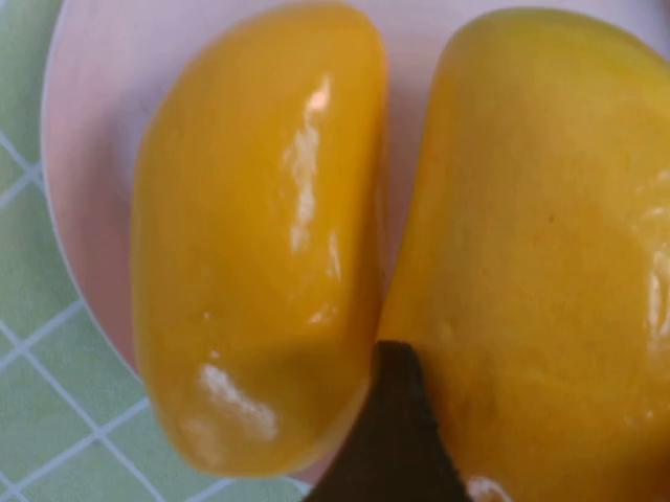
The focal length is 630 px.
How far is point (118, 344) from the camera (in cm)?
18.7
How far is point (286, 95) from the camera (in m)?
0.125
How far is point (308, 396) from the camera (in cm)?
13.9
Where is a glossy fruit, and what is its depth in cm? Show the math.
Pixel: (257, 284)
Edges: (132, 235), (378, 242)
Size in the image = √((378 - 132)² + (242 - 235)²) = 246 px
Actual size ≈ 5.4 cm
Distance = focal length · actual size / size in the image = 630 · 5.4 / 246 = 13.8 cm
